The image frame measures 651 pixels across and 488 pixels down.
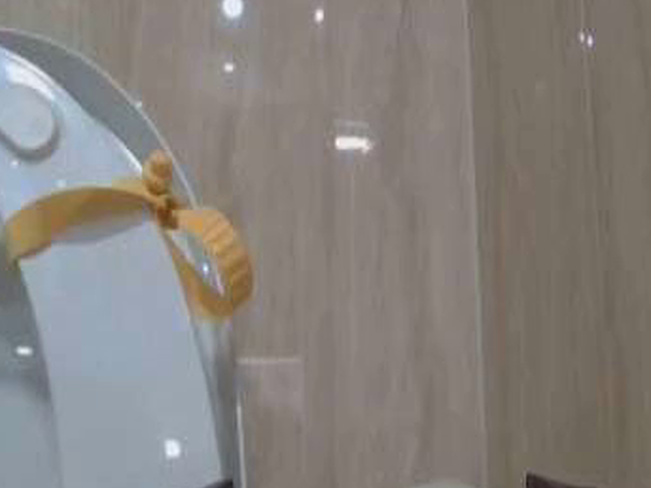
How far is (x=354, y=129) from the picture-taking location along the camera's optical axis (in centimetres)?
79.5

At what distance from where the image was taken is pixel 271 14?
2.608 ft

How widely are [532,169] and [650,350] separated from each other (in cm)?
23.3

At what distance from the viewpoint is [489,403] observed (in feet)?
2.365

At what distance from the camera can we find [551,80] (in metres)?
0.608

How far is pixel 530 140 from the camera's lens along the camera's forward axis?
0.648m

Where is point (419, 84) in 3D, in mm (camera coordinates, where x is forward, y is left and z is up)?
(825, -127, 159)

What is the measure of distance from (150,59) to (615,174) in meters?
0.531

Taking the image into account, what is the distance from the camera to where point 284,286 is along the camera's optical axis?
73.1cm

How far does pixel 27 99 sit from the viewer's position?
0.347 m

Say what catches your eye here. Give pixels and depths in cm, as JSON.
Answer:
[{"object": "yellow strap", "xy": [163, 220], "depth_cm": 33.7}]

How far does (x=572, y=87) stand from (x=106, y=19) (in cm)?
52.2

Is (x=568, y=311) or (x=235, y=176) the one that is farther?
(x=235, y=176)

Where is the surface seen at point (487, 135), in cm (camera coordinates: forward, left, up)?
(76.3, -20.3, 10.1)

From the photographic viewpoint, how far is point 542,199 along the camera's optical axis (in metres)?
0.619

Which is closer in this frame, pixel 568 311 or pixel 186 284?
pixel 186 284

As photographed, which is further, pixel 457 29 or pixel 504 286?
pixel 457 29

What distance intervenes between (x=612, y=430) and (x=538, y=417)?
0.423 ft
